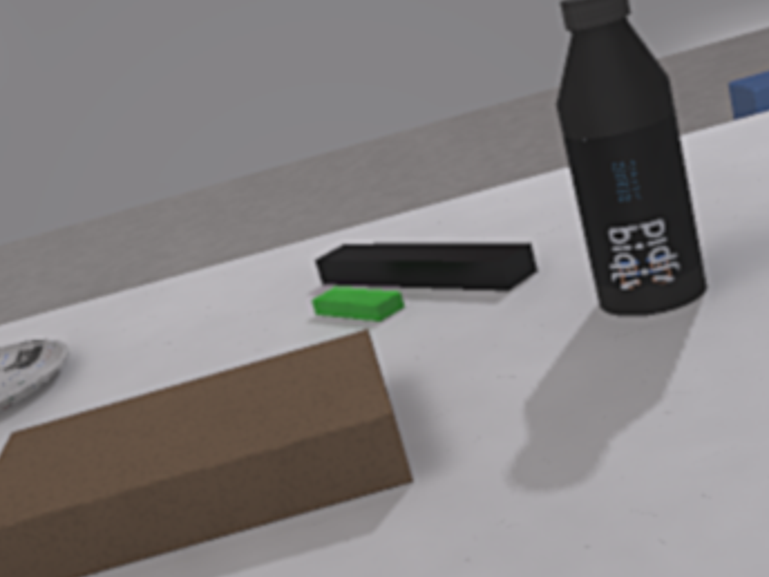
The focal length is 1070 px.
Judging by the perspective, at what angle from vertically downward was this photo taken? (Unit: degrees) ~72 degrees
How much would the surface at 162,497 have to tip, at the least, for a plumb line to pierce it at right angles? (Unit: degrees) ~90 degrees
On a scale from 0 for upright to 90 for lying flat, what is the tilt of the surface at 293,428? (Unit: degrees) ~89 degrees
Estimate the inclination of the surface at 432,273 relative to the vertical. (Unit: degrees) ~1 degree
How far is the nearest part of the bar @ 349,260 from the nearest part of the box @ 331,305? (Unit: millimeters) ~24 mm
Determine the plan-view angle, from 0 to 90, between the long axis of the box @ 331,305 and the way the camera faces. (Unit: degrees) ~40 degrees
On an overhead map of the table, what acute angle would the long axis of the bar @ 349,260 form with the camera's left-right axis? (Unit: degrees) ~42 degrees
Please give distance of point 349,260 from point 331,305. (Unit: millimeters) ~53 mm
